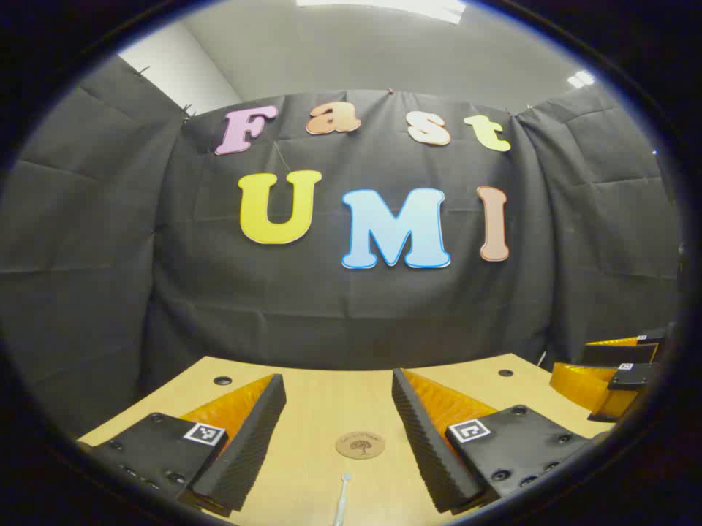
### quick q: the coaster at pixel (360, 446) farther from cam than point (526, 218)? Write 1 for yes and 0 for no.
0

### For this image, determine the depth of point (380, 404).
0.537 m

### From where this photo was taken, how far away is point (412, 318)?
0.856 m

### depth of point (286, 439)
0.362 m

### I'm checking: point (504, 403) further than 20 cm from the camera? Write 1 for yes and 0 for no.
1

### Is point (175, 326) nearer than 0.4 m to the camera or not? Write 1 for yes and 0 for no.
0

